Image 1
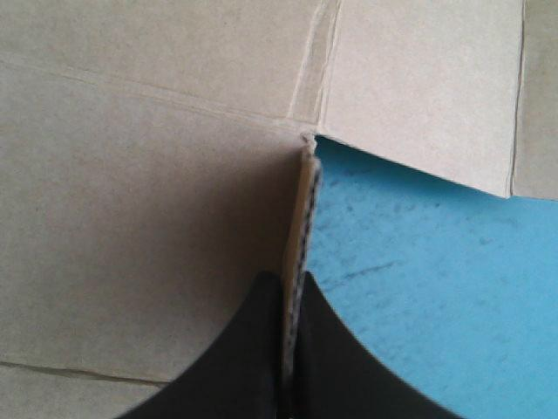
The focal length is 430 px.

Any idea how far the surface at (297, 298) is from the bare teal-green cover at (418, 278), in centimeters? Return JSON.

{"answer_cm": 13.7}

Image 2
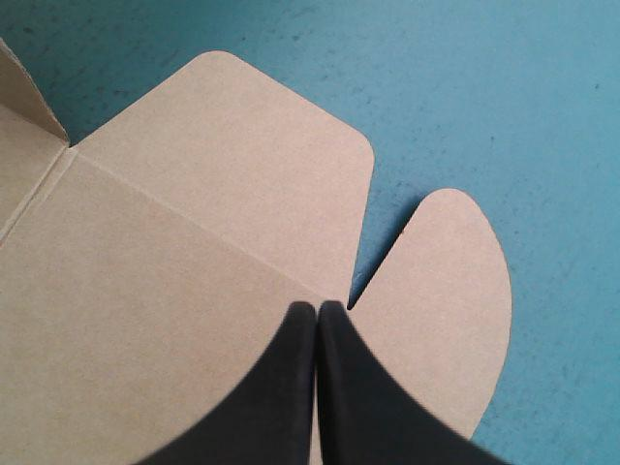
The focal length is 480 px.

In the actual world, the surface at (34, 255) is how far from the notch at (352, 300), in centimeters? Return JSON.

{"answer_cm": 17.8}

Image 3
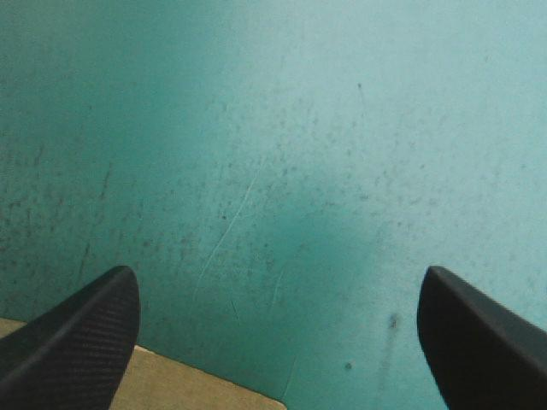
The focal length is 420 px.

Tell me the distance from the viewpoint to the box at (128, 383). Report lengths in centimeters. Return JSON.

{"answer_cm": 26.1}

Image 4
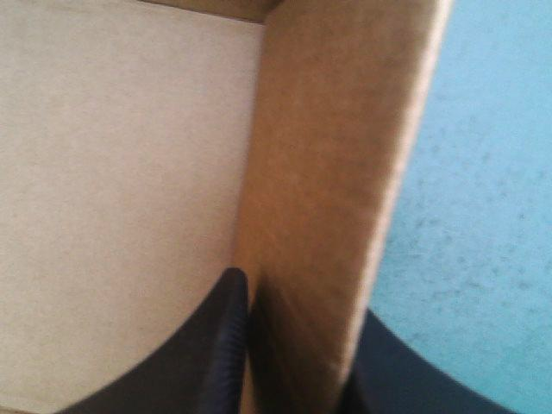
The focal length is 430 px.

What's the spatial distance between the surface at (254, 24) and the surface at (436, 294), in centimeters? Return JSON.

{"answer_cm": 13.2}

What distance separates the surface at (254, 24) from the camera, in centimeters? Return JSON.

{"answer_cm": 16.7}

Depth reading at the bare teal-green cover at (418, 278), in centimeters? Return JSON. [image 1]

{"answer_cm": 21.9}

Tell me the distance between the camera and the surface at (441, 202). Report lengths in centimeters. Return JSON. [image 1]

{"answer_cm": 22.4}

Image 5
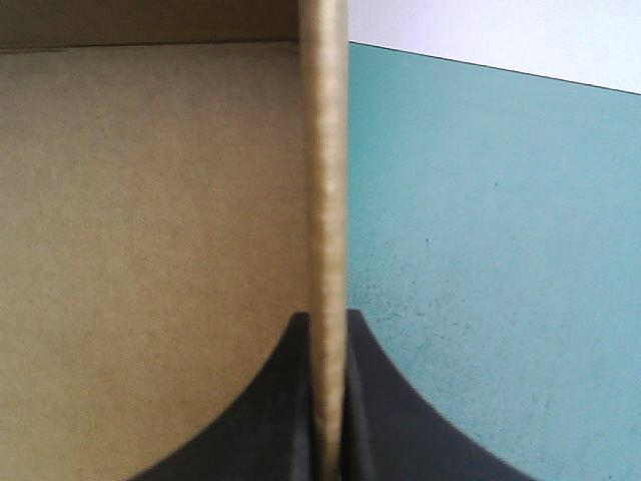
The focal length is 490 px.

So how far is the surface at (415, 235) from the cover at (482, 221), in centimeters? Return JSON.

{"answer_cm": 6.2}

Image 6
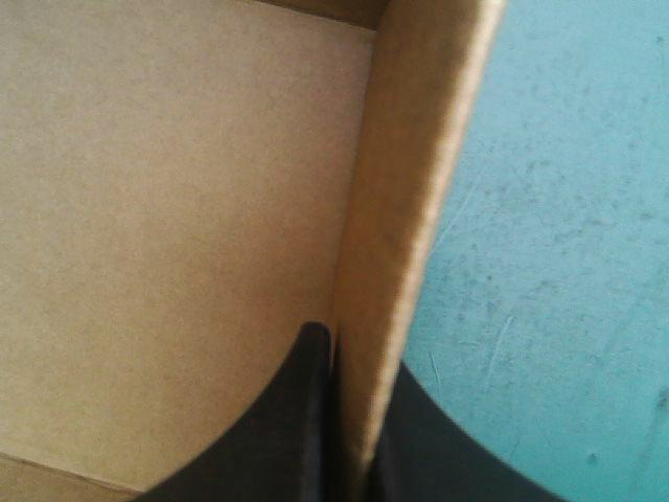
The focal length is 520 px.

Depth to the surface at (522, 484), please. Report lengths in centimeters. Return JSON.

{"answer_cm": 6.3}

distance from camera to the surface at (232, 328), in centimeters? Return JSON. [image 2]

{"answer_cm": 27.3}

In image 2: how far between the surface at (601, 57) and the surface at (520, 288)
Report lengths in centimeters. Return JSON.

{"answer_cm": 17.0}

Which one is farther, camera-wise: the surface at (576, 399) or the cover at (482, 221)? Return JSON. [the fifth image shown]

{"answer": "cover at (482, 221)"}

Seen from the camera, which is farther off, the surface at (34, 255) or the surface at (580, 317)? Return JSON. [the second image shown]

{"answer": "surface at (580, 317)"}

